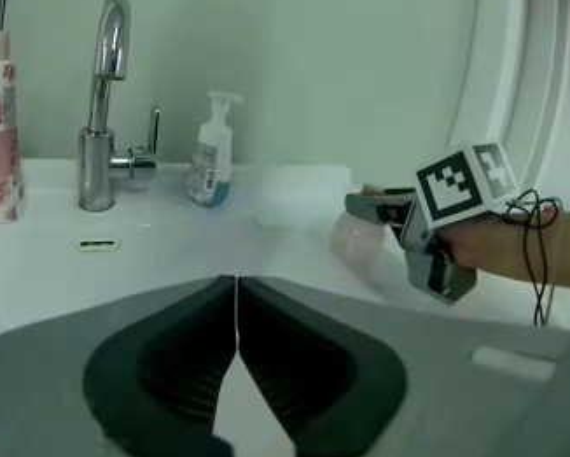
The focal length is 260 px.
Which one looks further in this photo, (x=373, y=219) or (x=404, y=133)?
(x=404, y=133)

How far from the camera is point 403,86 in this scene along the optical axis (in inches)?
30.34

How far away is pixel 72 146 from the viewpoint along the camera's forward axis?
396 mm

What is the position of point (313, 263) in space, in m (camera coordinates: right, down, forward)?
(0.041, 0.050, 0.387)

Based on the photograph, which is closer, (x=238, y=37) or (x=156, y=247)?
(x=156, y=247)

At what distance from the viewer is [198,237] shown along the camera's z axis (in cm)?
35.0

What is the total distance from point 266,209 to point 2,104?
39.2 cm

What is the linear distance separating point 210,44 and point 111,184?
351 mm

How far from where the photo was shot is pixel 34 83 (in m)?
0.295

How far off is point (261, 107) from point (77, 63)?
405mm

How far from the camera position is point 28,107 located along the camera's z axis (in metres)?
0.313

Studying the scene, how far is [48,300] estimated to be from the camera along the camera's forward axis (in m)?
0.198

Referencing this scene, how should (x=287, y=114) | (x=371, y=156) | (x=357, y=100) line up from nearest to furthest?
(x=287, y=114), (x=357, y=100), (x=371, y=156)

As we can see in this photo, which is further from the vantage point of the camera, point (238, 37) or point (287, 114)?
point (287, 114)

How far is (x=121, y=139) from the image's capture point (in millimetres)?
439

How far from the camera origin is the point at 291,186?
517 mm

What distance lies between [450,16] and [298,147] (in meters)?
0.835

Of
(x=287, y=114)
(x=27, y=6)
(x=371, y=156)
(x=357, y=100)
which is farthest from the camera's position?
(x=371, y=156)

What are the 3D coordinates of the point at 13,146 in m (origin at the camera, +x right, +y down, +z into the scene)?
(-0.298, -0.071, 0.189)

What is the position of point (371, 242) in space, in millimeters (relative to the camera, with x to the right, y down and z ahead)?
(123, 22, 386)

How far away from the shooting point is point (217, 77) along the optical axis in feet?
1.551

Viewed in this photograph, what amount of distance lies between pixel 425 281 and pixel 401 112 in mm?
733

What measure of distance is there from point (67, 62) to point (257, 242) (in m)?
0.470
